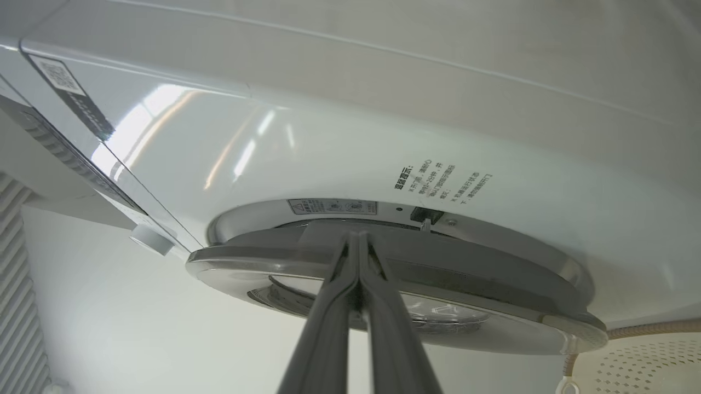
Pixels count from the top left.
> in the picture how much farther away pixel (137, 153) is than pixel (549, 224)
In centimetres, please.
2.7 cm
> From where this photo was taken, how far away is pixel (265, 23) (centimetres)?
11.2 cm
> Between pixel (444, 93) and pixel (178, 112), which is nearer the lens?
Pixel (444, 93)
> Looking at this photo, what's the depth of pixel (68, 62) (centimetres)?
11.5 cm
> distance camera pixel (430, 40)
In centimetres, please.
10.7 cm
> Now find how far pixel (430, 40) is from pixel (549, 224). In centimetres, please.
10.9 cm
